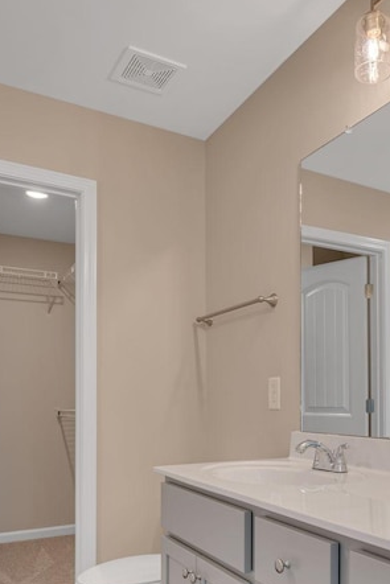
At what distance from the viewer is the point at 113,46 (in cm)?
242

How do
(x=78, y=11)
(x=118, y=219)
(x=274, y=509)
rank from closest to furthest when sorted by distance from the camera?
(x=274, y=509) < (x=78, y=11) < (x=118, y=219)

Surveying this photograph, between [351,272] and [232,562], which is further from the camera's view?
[351,272]

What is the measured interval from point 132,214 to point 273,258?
0.81 m

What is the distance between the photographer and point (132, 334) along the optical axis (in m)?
2.73

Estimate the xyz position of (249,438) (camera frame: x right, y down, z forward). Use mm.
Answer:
(238, 650, 2396)

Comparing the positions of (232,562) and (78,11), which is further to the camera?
(78,11)

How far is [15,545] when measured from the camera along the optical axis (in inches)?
165

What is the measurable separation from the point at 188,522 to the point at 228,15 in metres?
1.74

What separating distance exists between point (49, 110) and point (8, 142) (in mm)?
245

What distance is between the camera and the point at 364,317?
71.1 inches

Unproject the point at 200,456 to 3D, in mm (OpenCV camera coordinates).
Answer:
(24, 848, 2781)

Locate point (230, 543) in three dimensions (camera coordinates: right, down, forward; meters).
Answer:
(0.09, 0.63, 1.32)

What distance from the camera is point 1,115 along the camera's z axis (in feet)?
8.78

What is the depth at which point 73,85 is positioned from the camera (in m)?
2.67

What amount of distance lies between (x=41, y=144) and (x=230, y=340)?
1.17m

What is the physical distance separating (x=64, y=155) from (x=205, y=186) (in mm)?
700

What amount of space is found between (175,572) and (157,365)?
124 centimetres

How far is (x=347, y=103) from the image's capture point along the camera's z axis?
2015mm

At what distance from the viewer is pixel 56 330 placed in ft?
15.7

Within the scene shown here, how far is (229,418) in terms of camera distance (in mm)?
2590

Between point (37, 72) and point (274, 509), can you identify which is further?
point (37, 72)

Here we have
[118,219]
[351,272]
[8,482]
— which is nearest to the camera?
[351,272]
